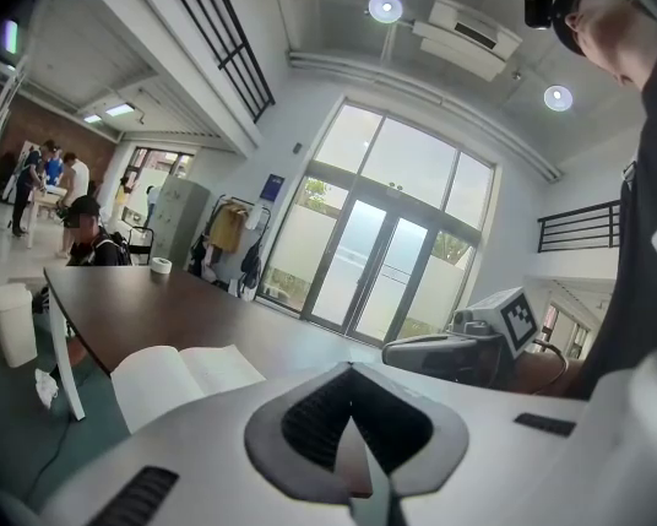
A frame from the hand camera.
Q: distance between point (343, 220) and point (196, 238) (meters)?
2.80 metres
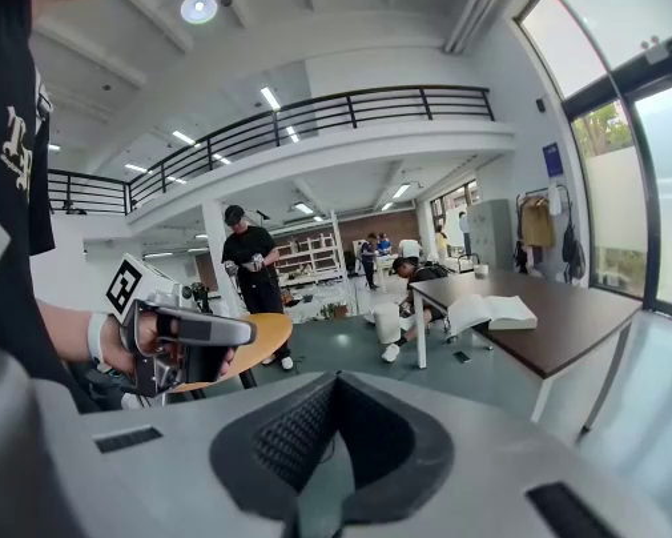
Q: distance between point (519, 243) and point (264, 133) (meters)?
4.80 metres
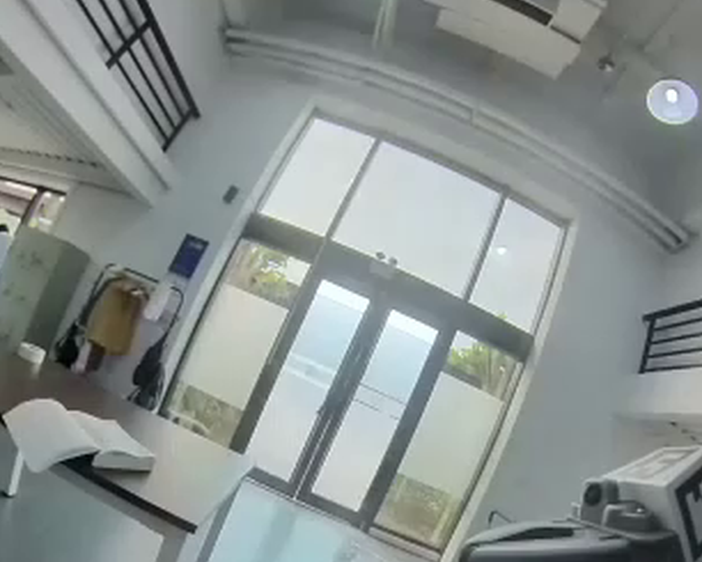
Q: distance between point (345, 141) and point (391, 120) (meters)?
0.63 metres
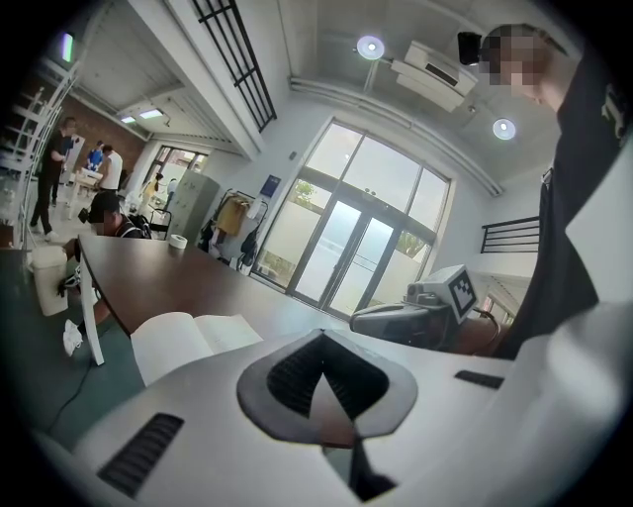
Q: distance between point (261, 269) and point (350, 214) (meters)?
2.36 metres
